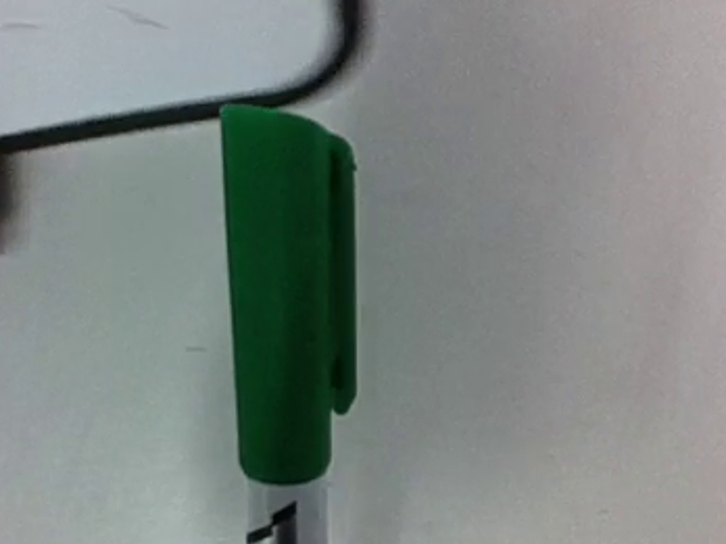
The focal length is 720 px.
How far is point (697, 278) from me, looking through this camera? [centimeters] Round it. ~16 cm
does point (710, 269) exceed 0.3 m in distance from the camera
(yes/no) No
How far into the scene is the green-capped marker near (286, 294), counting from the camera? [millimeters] ~76 mm
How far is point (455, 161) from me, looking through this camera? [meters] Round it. ~0.16 m
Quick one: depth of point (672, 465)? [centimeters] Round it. ~16 cm
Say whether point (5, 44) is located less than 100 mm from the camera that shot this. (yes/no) No
